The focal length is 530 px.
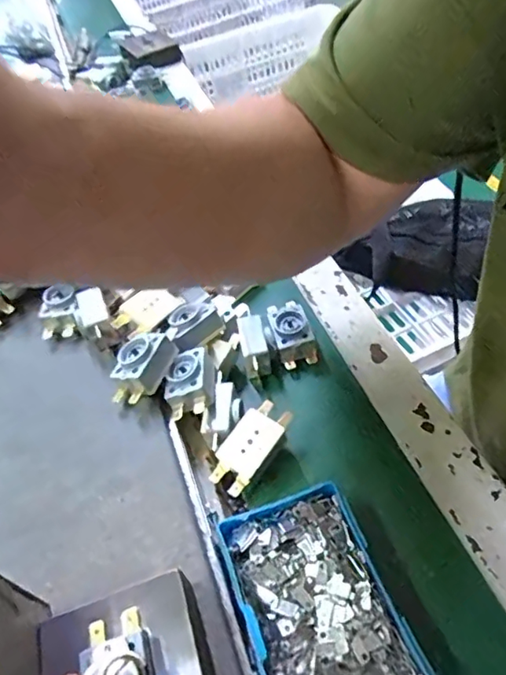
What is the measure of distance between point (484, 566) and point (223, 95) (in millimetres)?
1124

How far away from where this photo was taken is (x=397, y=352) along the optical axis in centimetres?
37.1

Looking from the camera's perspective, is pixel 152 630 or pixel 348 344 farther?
pixel 348 344

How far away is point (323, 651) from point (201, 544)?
77 millimetres

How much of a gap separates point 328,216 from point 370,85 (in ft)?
0.212

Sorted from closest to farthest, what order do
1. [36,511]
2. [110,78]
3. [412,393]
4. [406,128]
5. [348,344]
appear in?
[406,128], [36,511], [412,393], [348,344], [110,78]

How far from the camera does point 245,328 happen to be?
366mm

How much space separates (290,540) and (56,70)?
2.115 feet

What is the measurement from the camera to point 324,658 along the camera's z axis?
0.818 ft

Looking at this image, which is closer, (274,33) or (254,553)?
(254,553)

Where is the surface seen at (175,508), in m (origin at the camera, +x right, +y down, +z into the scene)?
(-0.042, 0.093, 0.290)

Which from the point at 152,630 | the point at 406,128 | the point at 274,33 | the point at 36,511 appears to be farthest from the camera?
the point at 274,33

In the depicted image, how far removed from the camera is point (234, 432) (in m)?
0.325

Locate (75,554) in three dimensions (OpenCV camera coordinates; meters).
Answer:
(-0.093, 0.113, 0.280)

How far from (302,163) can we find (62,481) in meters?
0.221

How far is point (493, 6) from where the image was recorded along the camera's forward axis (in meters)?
0.216

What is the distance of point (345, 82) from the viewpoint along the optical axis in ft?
0.845

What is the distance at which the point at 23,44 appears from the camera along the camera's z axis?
0.685 metres

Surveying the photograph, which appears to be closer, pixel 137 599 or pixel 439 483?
pixel 137 599

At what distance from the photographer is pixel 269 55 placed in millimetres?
1210

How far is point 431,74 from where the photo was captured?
0.242m

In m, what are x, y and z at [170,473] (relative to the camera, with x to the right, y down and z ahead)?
(-0.047, 0.078, 0.305)

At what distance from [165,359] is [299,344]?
0.094 m
